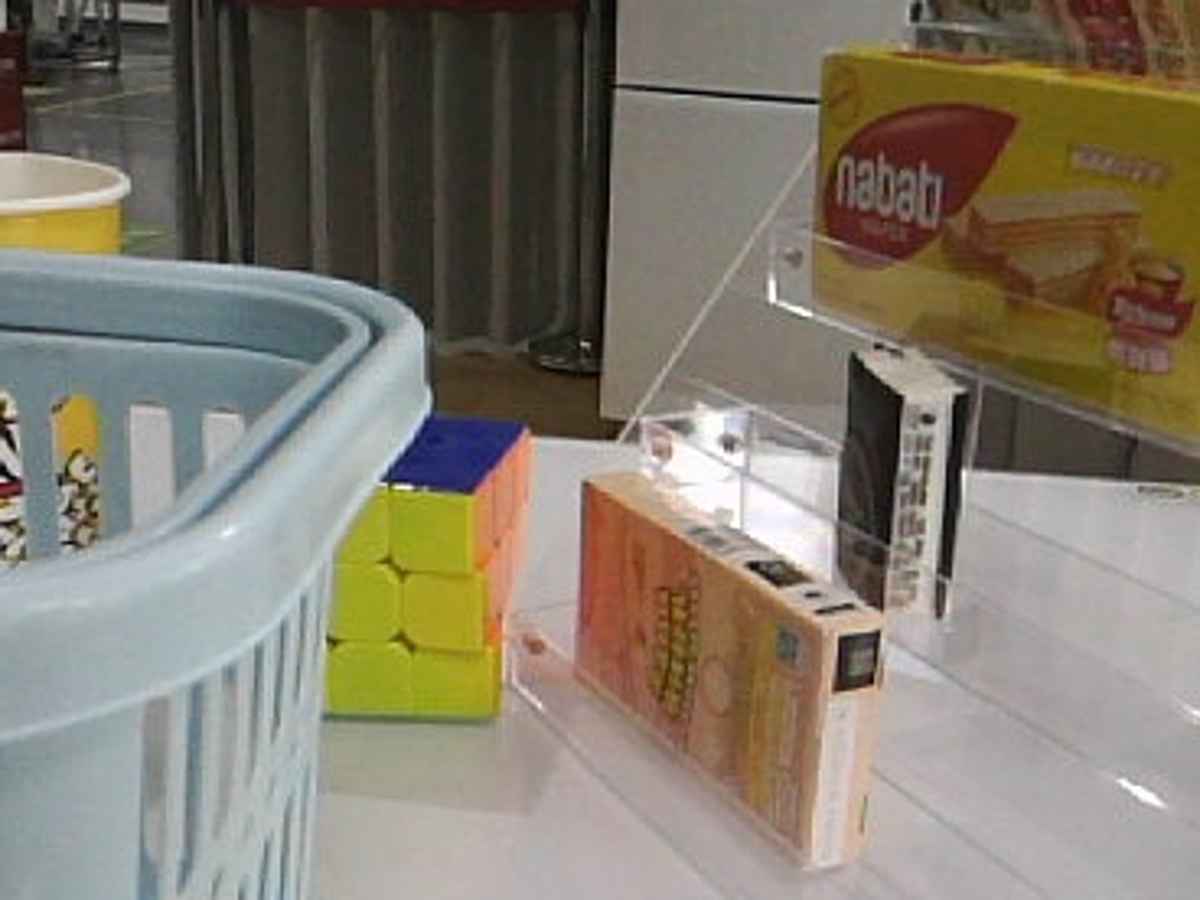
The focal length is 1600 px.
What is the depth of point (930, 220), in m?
0.529
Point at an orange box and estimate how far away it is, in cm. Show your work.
Position in the image: (1110, 239)
Edges: (1053, 386), (1091, 72)
Apparent span = sqrt((1091 - 1053)**2 + (386 - 72)**2) = 316 px
Real span ~ 9.2 cm
Distance = focal length * real span / apparent span = 1600 * 9.2 / 316 = 46.6 cm
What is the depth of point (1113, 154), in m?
0.461
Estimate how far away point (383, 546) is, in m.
0.557
